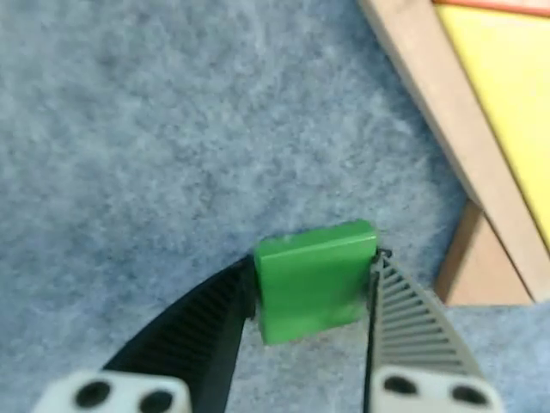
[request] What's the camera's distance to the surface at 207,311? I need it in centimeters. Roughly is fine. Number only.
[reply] 10
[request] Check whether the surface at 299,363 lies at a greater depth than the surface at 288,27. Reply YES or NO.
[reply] YES.
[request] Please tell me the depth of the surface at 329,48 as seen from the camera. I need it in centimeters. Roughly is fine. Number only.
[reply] 9
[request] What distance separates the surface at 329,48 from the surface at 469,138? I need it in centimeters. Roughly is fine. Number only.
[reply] 4
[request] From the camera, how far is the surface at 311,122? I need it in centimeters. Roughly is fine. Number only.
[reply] 9
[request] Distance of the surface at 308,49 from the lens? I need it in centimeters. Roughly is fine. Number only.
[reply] 8
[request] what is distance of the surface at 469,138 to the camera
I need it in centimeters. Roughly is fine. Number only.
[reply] 9
